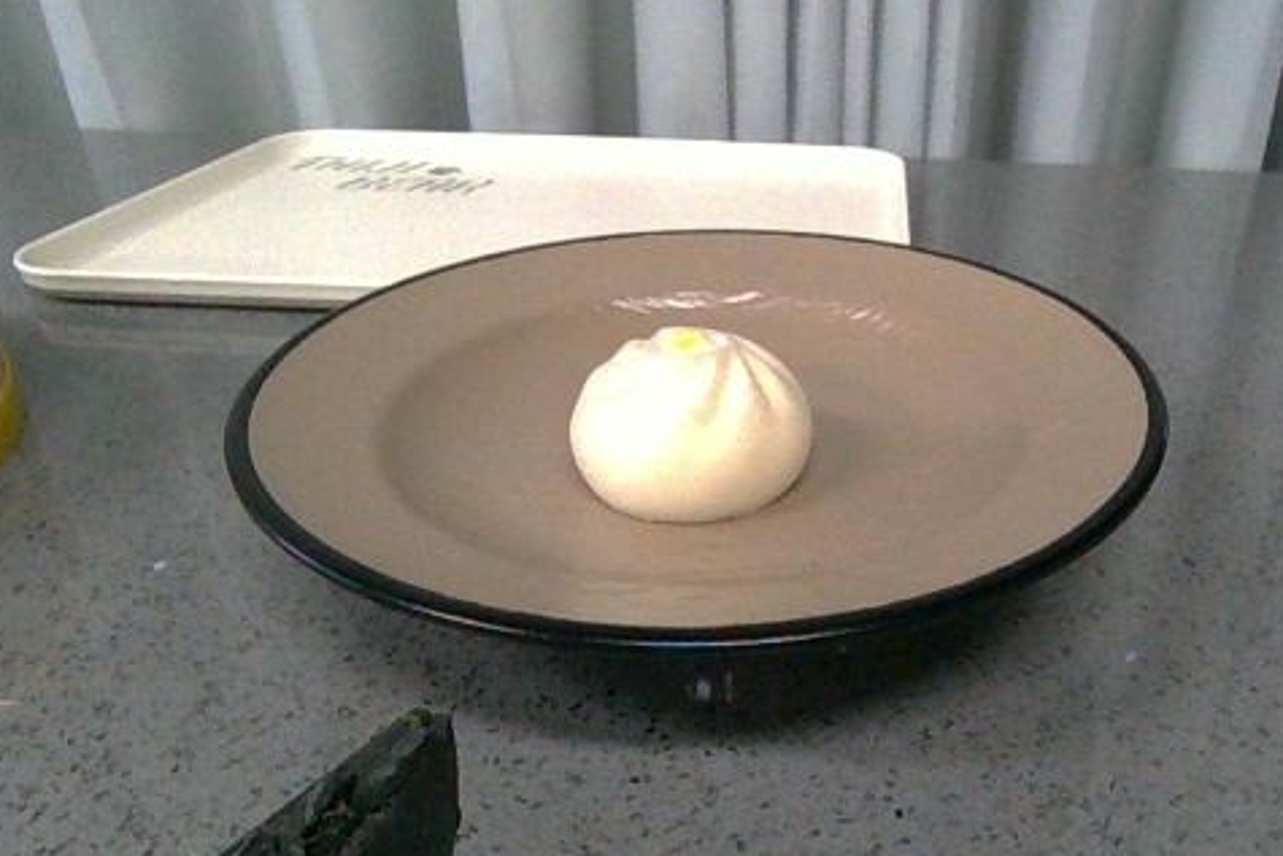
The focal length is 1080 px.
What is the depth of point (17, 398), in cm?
34.4
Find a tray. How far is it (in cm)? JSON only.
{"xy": [309, 220], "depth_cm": 53.9}
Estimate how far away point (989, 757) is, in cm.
22.3
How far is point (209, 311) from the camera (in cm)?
43.6
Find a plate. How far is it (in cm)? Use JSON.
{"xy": [987, 422], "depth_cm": 28.8}
